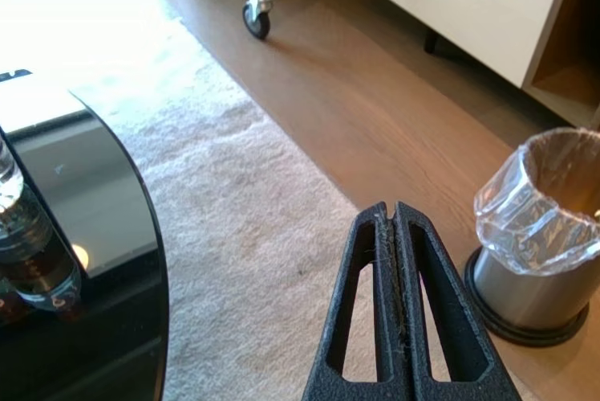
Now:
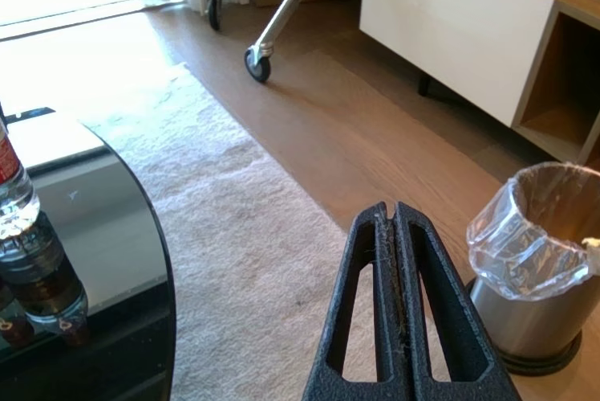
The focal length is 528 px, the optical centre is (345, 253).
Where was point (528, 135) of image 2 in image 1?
[539, 96]
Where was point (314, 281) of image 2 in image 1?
[315, 250]
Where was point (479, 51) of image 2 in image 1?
[489, 5]
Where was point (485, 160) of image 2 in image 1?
[493, 122]
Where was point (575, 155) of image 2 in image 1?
[588, 118]
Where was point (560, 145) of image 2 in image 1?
[572, 107]
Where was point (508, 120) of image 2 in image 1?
[519, 81]
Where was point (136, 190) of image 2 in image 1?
[123, 158]
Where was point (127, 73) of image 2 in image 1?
[121, 30]
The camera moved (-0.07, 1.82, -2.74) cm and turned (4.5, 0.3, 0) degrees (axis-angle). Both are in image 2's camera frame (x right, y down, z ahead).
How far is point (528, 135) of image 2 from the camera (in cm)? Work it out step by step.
Same point in image 1: (539, 96)
Lens distortion: small
With the camera's turn undone = (539, 96) rotated by (-4.5, -0.3, 0) degrees = (532, 140)
Shift in y = 140 − 135 = 5 px, too small to triangulate
Depth ≈ 121.2 cm
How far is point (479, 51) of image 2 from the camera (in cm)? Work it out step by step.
Same point in image 1: (489, 5)
Lens distortion: small
With the camera's turn undone = (489, 5) rotated by (-4.5, -0.3, 0) degrees = (481, 54)
Shift in y = 54 − 51 = 3 px, too small to triangulate
Depth ≈ 122.8 cm
